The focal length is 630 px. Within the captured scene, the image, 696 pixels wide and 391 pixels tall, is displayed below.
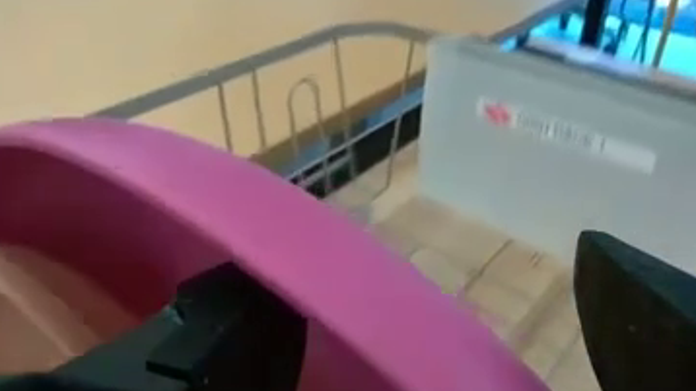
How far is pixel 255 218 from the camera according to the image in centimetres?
8.5

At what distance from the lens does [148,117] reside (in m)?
0.627

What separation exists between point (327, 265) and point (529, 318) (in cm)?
34.9

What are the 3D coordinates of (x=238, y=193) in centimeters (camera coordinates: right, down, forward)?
(-1.5, 0.0, 8.9)

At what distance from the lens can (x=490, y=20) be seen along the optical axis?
92.7 cm

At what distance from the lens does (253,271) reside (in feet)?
0.255

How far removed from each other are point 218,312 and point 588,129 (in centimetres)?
29.3

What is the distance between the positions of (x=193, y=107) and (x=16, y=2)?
0.512 m

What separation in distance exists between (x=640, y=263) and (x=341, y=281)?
43 millimetres

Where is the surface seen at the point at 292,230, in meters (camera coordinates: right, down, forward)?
(-0.007, 0.005, 0.085)

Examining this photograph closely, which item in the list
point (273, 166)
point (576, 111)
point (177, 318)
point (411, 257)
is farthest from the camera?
point (273, 166)

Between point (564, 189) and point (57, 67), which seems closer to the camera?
point (564, 189)

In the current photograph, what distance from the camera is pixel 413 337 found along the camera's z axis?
0.248ft

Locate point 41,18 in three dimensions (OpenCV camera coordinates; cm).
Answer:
(-43.9, -25.5, 89.8)

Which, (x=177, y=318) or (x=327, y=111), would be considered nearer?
(x=177, y=318)

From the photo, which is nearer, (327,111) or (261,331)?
(261,331)

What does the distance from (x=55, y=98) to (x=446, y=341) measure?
26.89 inches

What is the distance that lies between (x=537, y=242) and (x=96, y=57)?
0.607m

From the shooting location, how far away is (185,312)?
7.5 cm

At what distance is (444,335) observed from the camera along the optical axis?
7.8 cm

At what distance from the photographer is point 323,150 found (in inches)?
23.20

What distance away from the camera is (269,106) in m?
0.655

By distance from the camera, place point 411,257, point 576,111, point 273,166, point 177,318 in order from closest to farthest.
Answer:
point 177,318 → point 576,111 → point 411,257 → point 273,166
